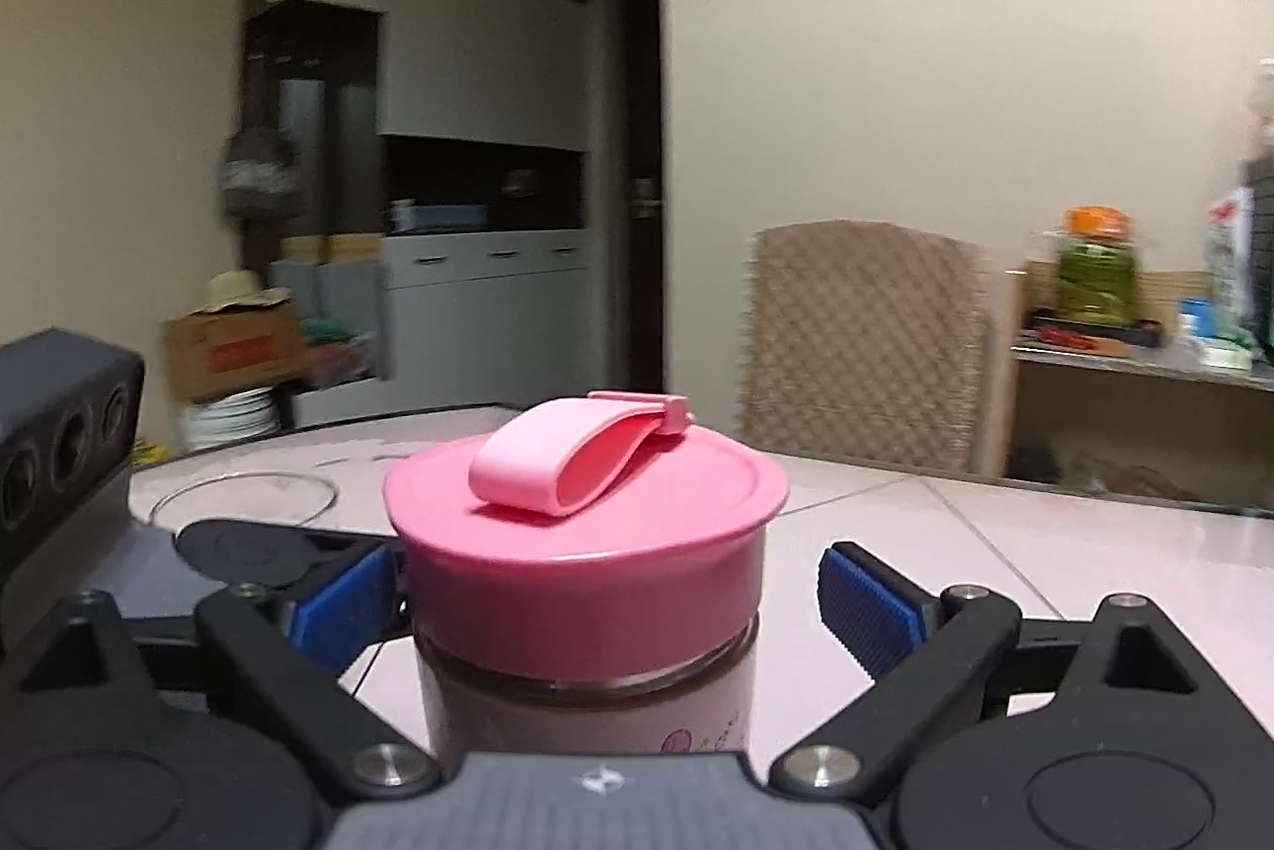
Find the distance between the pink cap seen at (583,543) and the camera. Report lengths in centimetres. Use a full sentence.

The estimated depth of the pink cap seen at (583,543) from the camera is 12.6 centimetres.

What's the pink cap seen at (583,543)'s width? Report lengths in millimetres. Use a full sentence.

The real-world width of the pink cap seen at (583,543) is close to 76 millimetres.

